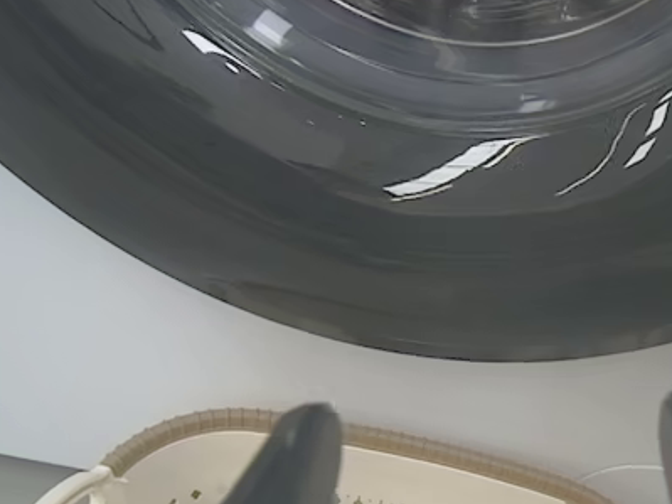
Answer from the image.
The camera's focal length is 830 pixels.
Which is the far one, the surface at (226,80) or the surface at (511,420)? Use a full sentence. In this photo, of the surface at (226,80) and the surface at (511,420), the more distant one is the surface at (511,420).
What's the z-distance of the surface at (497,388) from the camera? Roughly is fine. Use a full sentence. In this image, the depth of the surface at (497,388) is roughly 17 inches.
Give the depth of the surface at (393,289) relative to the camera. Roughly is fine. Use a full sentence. From where the picture was taken, the surface at (393,289) is about 14 inches away.
